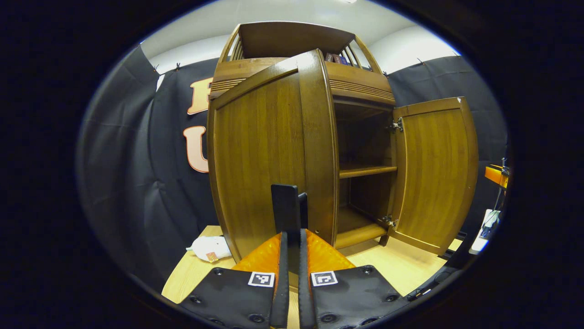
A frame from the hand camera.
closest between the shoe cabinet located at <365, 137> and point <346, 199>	the shoe cabinet located at <365, 137>
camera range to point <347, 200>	66 cm
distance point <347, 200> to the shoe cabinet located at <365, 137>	35 cm
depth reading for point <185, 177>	74 cm
